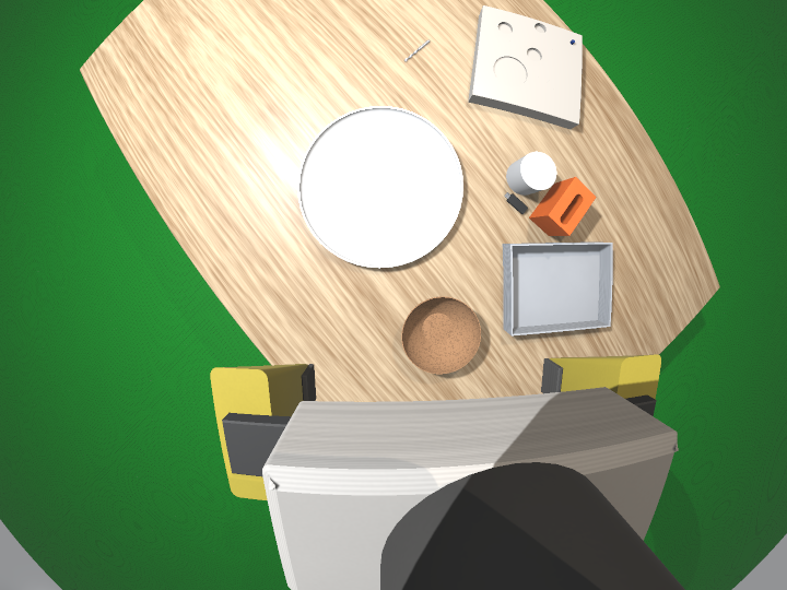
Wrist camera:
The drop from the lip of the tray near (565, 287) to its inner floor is 1.5 inches.
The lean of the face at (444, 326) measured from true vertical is 90°.
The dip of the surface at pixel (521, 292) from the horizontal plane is 0°.
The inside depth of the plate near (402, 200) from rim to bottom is 0.7 inches.
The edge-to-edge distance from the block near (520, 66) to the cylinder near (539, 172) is 2.9 inches.
